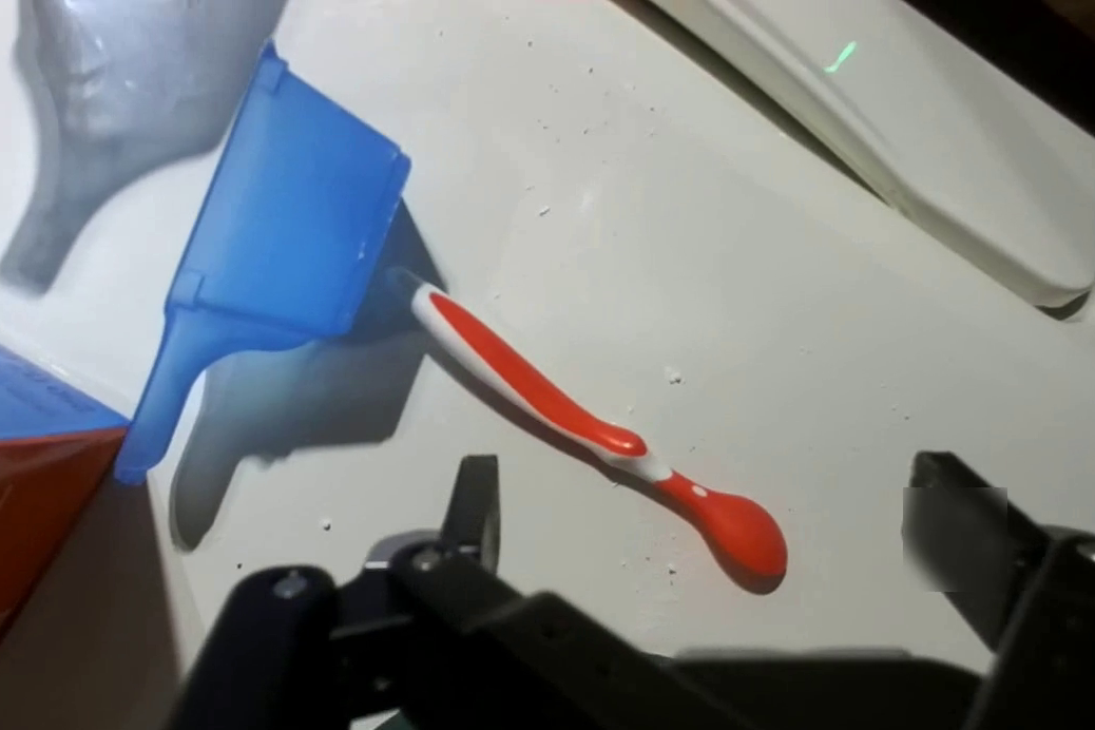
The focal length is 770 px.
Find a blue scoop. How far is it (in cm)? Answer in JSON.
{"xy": [310, 177], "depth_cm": 21.6}
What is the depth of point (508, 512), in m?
0.270
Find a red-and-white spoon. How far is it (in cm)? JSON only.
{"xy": [742, 531], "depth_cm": 27.0}
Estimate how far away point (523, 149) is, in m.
0.273
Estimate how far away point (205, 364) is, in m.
0.232
